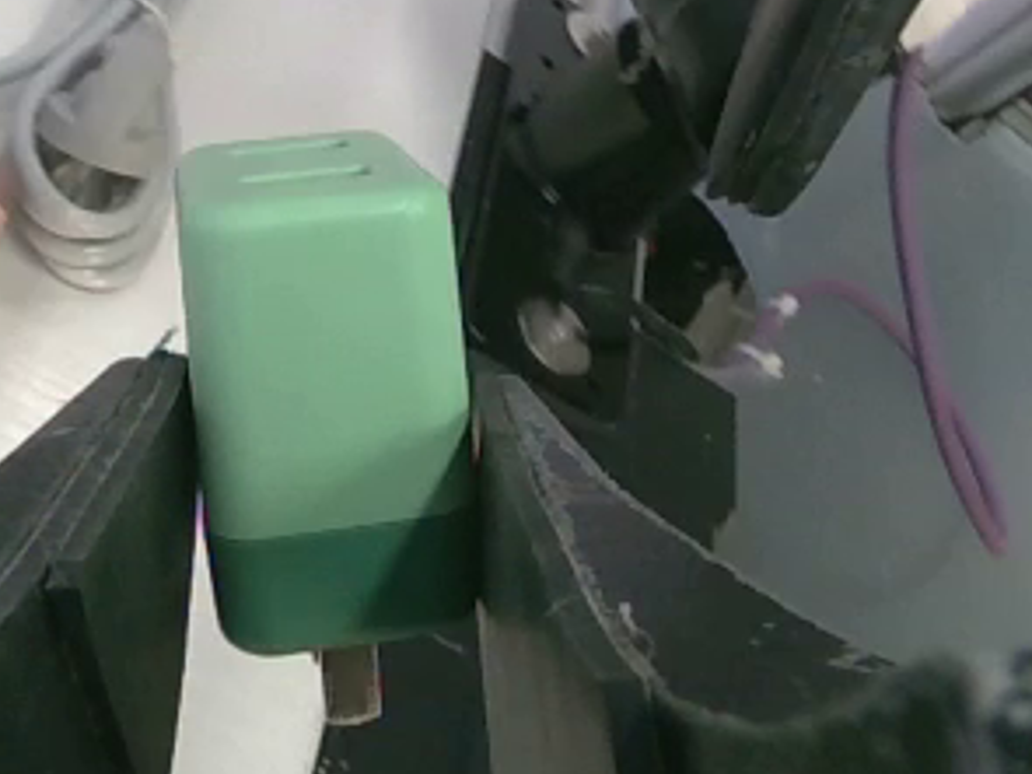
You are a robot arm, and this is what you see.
Camera distance of the green plug at (313, 239)? Use a full sentence.
=> Looking through the camera, the green plug at (313, 239) is about 12.5 cm away.
Tell me if the green plug at (313, 239) is wider than 1 cm. (Y/N)
=> Y
The length of the green plug at (313, 239) is what? Use a full sentence.
=> The overall length of the green plug at (313, 239) works out to 5.1 cm.
